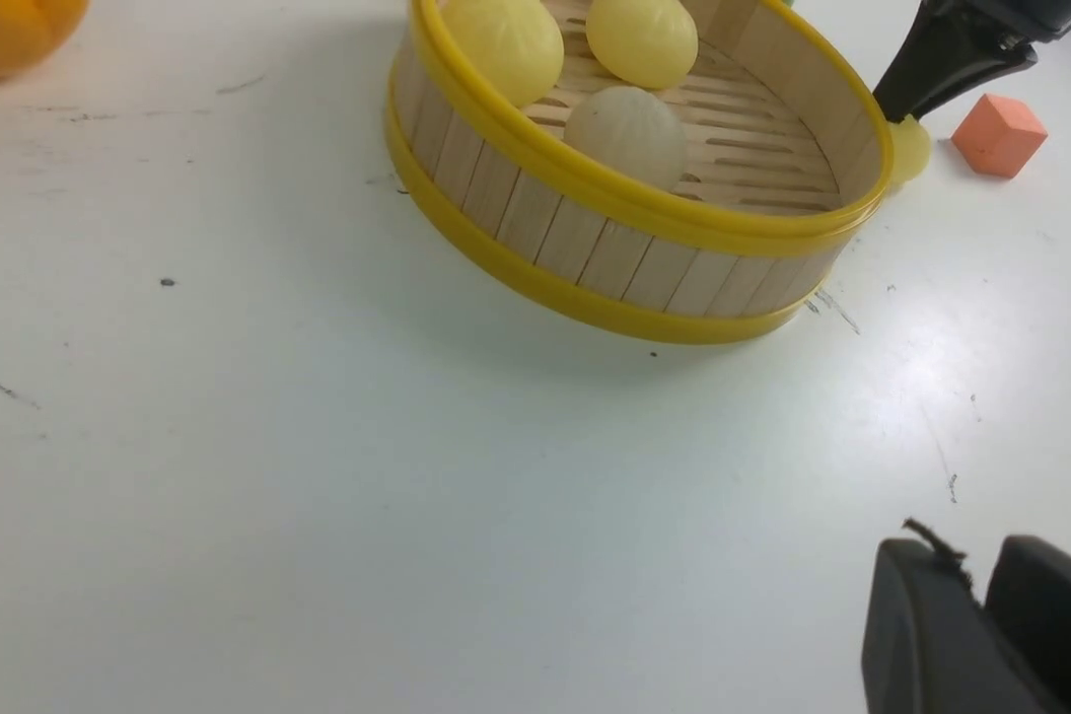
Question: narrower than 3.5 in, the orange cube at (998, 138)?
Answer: Yep.

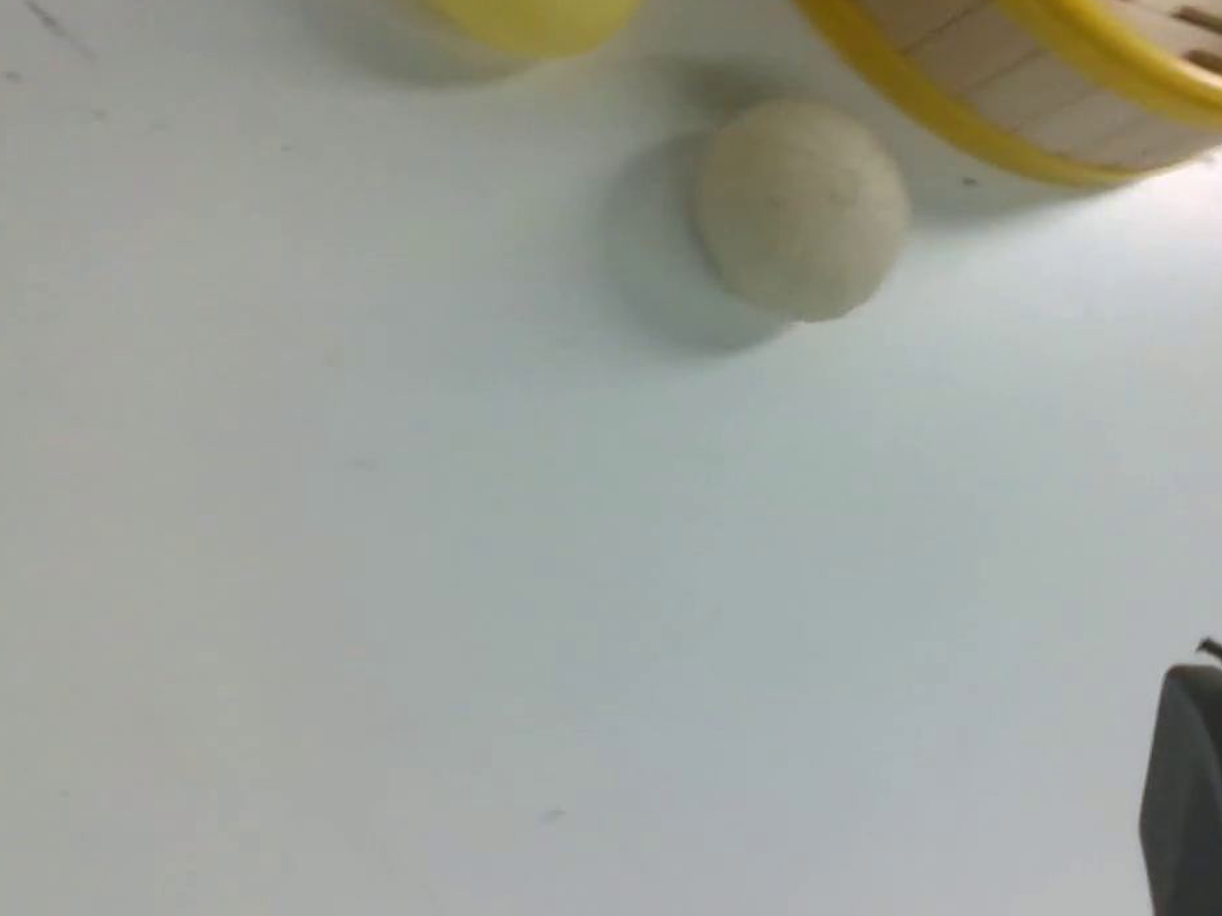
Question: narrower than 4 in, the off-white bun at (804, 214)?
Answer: Yep.

